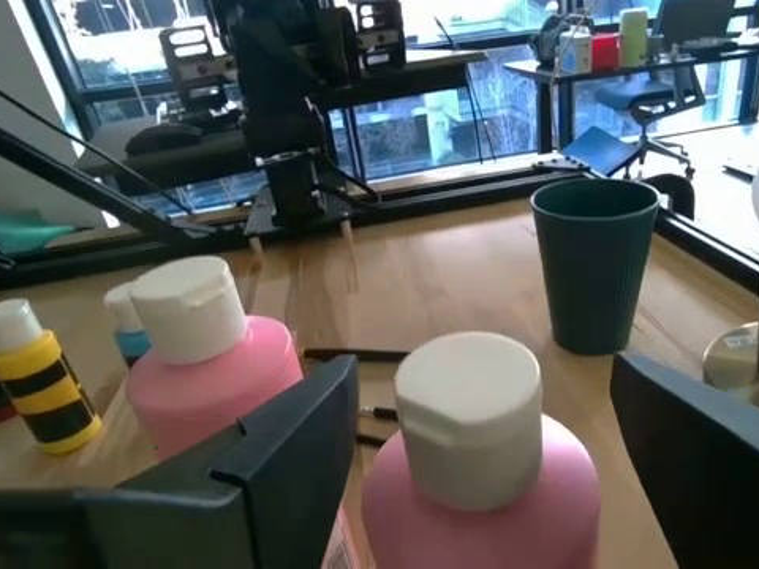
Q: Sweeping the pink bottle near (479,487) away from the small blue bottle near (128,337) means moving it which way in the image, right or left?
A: right
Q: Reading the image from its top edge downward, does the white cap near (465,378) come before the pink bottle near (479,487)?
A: yes
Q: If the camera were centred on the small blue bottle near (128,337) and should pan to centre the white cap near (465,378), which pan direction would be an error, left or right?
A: left
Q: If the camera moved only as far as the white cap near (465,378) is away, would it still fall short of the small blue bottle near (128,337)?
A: yes
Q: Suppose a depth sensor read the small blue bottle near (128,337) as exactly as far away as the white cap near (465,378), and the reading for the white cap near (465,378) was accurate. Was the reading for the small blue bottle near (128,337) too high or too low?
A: too low
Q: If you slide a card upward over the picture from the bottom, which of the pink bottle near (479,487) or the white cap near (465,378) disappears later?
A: the white cap
